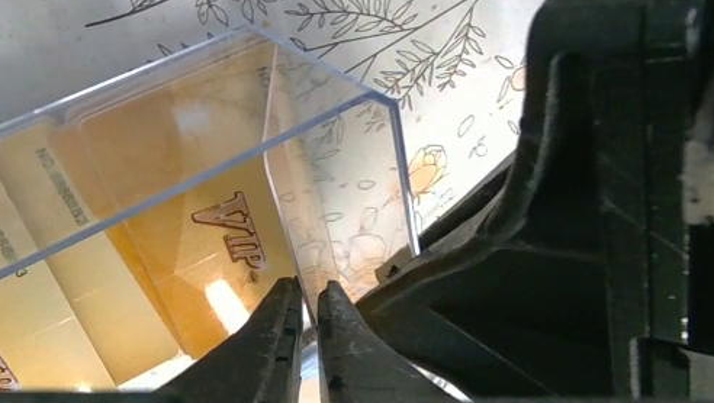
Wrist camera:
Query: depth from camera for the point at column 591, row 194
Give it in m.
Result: 0.093 m
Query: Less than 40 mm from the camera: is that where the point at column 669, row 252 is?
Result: Nope
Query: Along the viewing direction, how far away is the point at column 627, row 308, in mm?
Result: 87 mm
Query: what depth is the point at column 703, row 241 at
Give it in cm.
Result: 7.9 cm
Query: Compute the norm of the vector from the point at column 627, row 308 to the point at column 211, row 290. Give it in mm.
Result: 94 mm
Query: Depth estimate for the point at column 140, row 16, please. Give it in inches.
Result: 6.0 in
